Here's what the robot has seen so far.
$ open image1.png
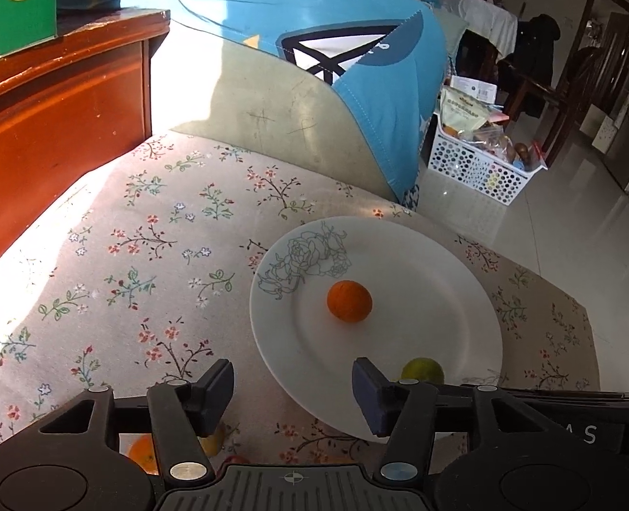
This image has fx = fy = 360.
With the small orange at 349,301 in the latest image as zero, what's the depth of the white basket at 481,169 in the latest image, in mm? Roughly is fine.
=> 879
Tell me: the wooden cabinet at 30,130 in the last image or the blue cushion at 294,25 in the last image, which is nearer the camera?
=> wooden cabinet
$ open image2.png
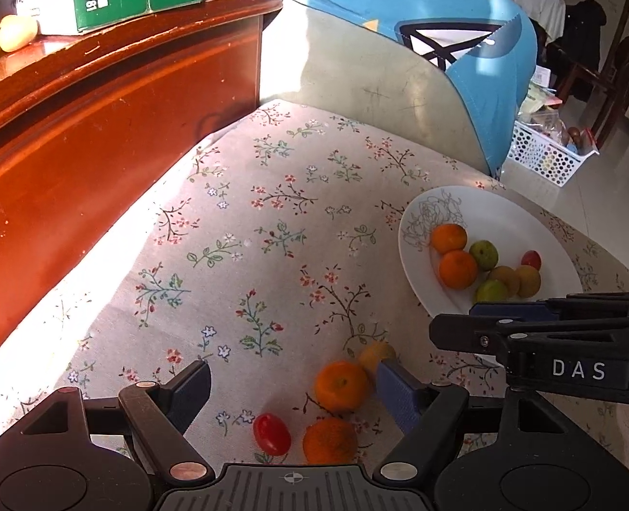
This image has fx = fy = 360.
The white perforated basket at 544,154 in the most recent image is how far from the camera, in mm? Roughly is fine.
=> 1068
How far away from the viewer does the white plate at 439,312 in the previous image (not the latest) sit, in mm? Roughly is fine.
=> 287
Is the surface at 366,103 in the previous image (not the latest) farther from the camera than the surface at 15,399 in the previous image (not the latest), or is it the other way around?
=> surface at 366,103 in the previous image (not the latest)
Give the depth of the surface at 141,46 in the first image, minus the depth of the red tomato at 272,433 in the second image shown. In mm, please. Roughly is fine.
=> 138
